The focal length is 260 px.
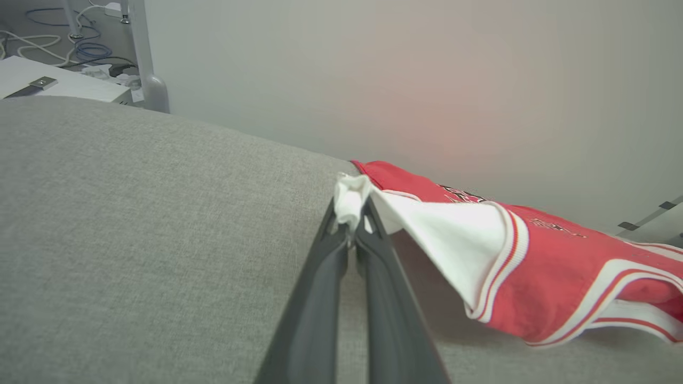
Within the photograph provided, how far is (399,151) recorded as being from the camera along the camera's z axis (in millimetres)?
544

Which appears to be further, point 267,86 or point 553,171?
point 553,171

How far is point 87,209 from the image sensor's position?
169mm

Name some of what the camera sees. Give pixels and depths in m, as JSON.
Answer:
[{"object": "grey worktop", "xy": [134, 213], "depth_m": 0.177}]

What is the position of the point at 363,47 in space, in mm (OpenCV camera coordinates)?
(36, -220, 417)

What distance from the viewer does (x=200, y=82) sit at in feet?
1.597

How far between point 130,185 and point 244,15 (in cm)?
33.9

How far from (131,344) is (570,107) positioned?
2.103 feet

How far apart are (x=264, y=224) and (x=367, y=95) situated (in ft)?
1.136

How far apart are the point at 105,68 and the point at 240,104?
2.119 feet

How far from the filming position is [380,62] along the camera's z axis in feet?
1.412

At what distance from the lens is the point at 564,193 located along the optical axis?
57.6 cm

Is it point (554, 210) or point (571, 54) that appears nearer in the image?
point (571, 54)

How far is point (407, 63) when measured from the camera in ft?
1.399

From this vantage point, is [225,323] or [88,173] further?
[88,173]

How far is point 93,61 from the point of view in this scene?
2.709ft

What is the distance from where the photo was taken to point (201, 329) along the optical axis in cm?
14.2

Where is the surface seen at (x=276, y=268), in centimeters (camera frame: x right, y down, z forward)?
(-4.6, 5.9, 18.1)
